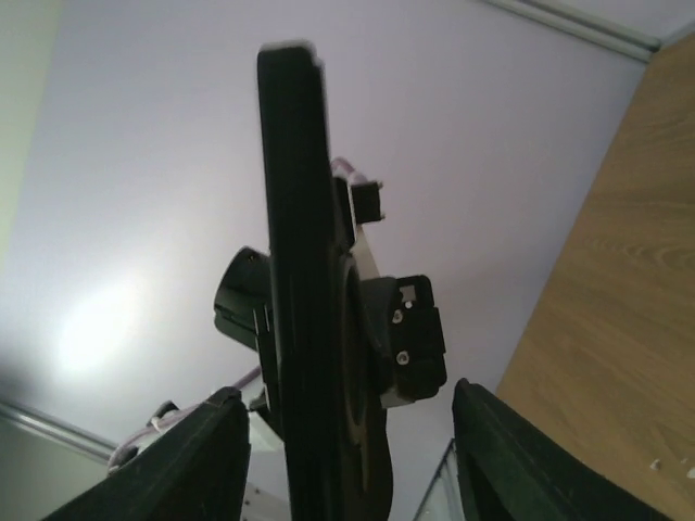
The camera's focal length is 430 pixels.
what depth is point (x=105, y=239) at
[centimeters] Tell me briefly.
Estimated at 78.6 centimeters.
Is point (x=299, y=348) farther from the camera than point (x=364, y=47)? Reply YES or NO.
NO.
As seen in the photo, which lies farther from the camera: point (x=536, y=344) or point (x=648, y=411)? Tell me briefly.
It would be point (x=536, y=344).
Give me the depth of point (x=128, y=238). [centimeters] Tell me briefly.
That's 78.2 centimeters.
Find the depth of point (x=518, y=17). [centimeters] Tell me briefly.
It's about 67.4 centimeters away.
